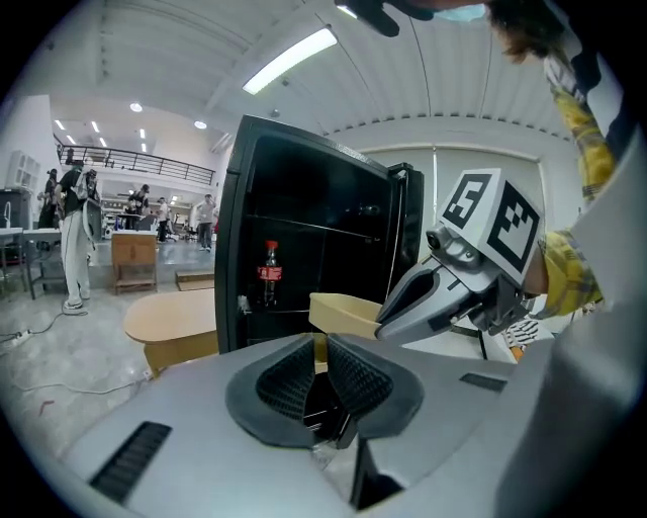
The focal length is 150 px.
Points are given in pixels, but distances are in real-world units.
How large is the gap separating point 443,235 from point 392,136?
267.5 centimetres

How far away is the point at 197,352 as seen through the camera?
44.3 centimetres

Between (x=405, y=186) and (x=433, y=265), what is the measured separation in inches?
9.43

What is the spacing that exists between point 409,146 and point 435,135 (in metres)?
0.413

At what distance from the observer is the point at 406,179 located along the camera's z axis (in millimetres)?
297

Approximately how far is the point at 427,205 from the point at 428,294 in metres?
2.233

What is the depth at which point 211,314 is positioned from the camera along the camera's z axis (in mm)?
590

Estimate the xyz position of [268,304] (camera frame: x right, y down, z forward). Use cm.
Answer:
(-13.3, 10.8, 35.3)

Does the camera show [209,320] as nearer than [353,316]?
No

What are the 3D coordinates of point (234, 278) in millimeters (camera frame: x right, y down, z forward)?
(-139, 29, 219)

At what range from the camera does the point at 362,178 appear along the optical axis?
1.047ft

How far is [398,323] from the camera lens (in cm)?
13.4

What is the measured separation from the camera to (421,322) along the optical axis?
11.7 cm

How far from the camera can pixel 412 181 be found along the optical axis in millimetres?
295

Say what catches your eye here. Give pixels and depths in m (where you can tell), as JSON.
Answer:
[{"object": "fridge", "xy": [303, 233]}, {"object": "container", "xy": [344, 312], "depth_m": 0.189}]

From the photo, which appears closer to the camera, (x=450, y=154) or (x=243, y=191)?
(x=243, y=191)

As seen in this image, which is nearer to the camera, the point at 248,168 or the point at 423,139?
the point at 248,168

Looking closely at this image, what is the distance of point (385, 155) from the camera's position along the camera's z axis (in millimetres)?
2041
